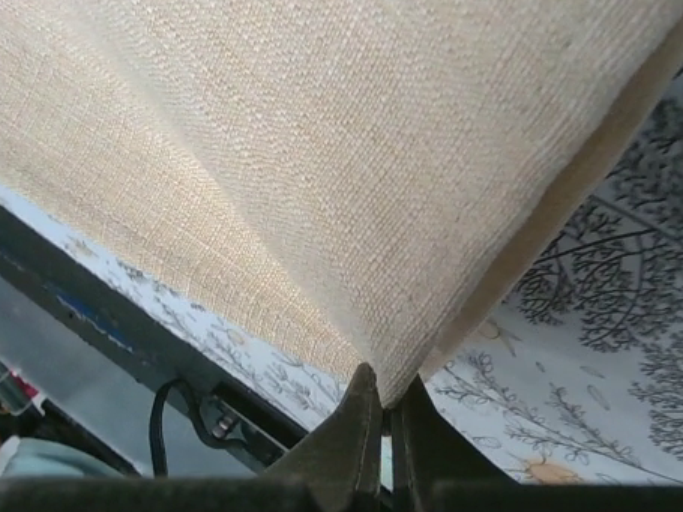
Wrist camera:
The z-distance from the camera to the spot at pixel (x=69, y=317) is 0.40 m.
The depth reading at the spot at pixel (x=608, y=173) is 0.10 m.
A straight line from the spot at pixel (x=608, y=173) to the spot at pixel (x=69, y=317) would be 0.37 m long.
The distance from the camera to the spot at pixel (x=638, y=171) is 0.10 m.
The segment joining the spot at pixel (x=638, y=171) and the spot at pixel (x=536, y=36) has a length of 0.03 m.
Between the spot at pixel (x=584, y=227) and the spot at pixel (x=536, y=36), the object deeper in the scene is the spot at pixel (x=584, y=227).
